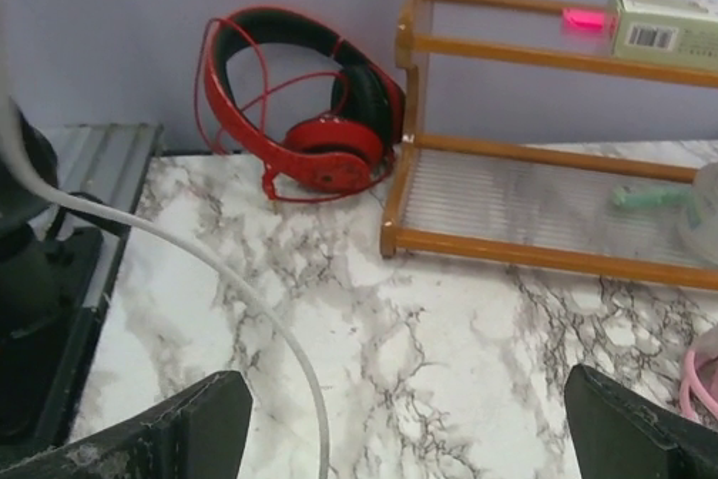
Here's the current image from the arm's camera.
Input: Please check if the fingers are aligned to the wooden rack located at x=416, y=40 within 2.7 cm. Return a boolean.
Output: False
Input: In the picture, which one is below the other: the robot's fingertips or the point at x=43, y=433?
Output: The point at x=43, y=433.
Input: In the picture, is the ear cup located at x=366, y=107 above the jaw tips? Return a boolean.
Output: True.
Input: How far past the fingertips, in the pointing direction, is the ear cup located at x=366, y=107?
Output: Approximately 38.3 cm.
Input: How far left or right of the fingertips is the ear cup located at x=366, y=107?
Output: 4.6 cm to the left.
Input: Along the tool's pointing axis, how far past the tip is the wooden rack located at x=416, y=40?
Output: Approximately 29.1 cm.
